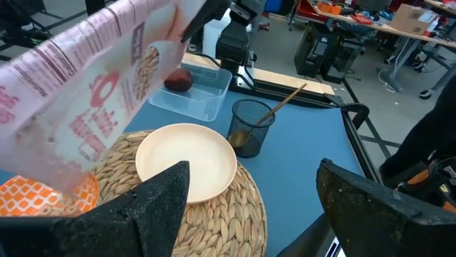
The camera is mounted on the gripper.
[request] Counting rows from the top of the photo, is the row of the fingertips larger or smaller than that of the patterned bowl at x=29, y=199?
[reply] smaller
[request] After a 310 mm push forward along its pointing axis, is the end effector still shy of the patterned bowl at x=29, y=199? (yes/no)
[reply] no
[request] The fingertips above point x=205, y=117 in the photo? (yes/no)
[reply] no
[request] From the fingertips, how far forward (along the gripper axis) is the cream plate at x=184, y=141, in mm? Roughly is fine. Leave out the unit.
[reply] 341
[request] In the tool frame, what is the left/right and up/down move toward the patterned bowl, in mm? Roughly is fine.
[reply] left by 285, down by 143
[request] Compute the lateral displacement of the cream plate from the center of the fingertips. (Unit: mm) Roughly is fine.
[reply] left by 104
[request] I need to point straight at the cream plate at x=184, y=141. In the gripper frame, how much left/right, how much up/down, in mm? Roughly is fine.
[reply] left by 104, down by 134
